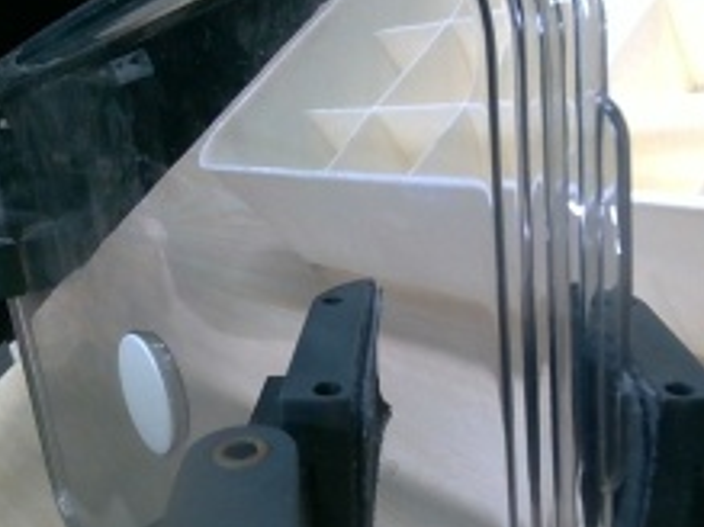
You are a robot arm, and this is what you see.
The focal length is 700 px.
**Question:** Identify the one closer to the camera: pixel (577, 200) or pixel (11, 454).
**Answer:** pixel (577, 200)

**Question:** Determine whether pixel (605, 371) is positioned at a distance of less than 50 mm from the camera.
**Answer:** nope

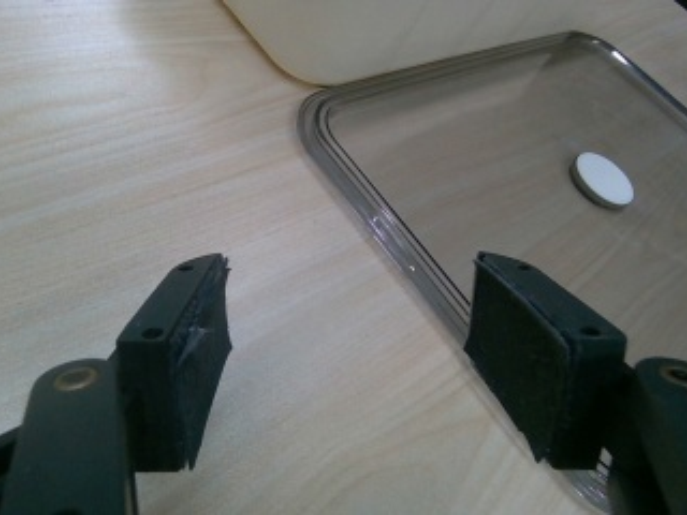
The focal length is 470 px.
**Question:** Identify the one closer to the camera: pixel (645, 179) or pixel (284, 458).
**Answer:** pixel (284, 458)

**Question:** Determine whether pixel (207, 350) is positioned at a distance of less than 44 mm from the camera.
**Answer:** nope

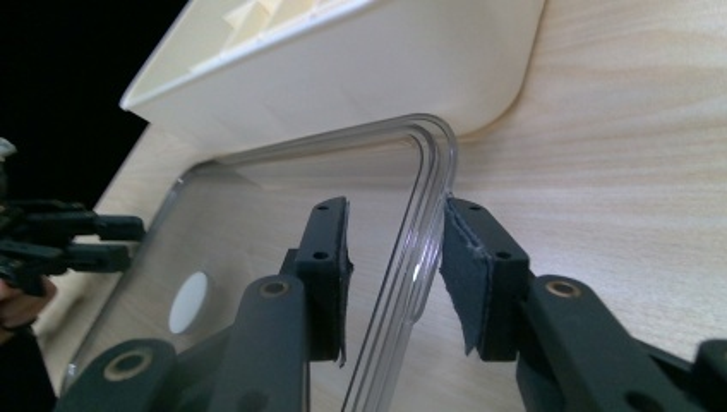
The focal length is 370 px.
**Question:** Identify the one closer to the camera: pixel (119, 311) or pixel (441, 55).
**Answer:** pixel (441, 55)

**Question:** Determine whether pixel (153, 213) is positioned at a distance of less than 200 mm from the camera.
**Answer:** nope

